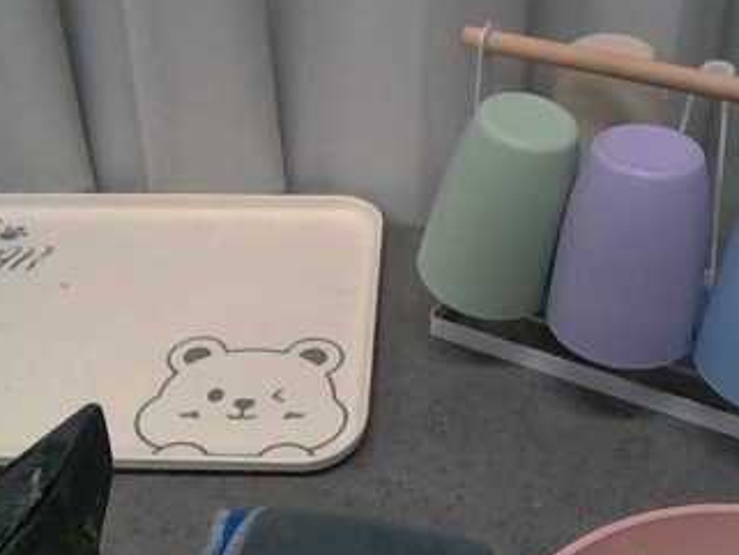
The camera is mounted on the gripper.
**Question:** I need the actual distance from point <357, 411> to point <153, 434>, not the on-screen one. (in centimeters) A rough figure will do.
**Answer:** 11

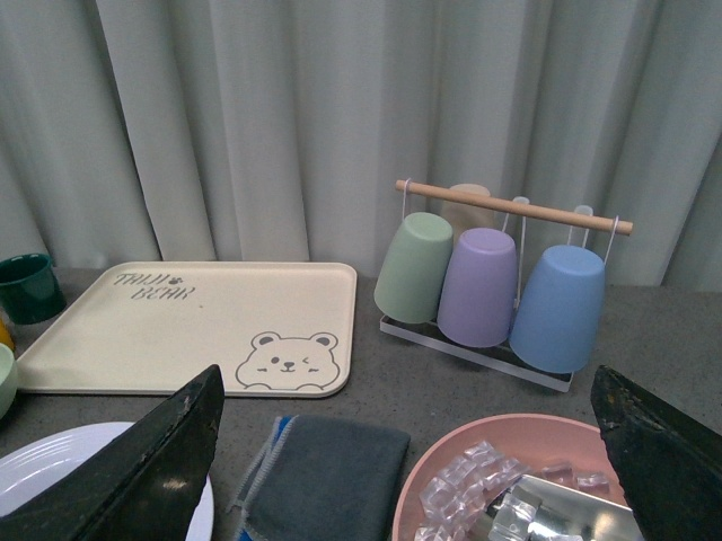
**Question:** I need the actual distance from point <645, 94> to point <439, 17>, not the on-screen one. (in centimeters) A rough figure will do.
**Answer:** 28

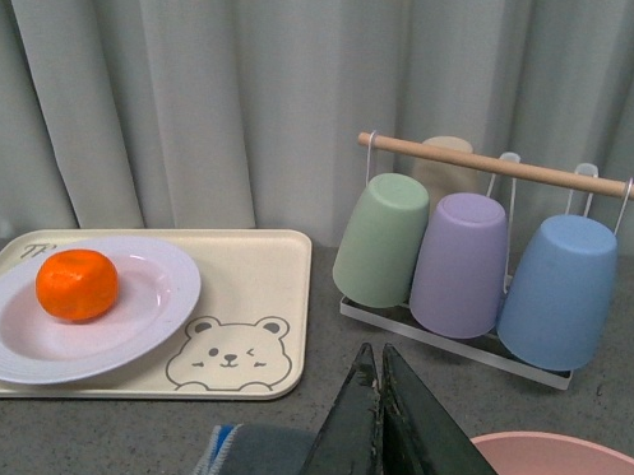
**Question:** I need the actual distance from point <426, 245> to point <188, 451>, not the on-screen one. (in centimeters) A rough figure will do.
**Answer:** 25

